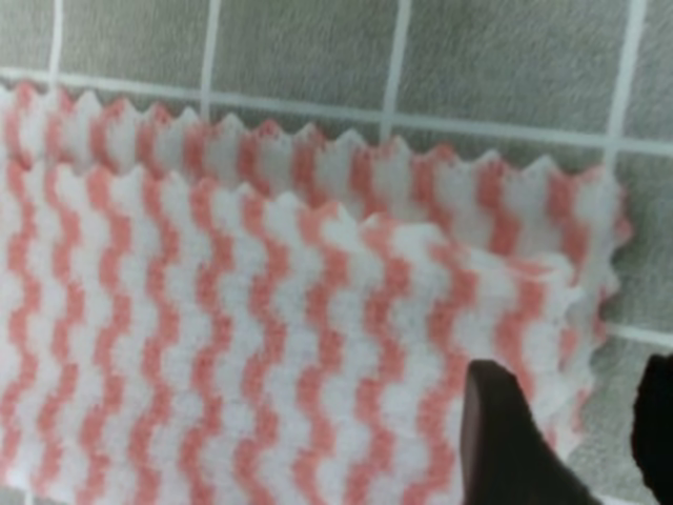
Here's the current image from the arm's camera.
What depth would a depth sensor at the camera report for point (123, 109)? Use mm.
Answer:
Approx. 170 mm
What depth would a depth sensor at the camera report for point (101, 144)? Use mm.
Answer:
Approx. 173 mm
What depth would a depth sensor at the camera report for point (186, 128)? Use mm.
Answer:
Approx. 165 mm
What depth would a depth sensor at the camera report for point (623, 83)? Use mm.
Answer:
Approx. 131 mm
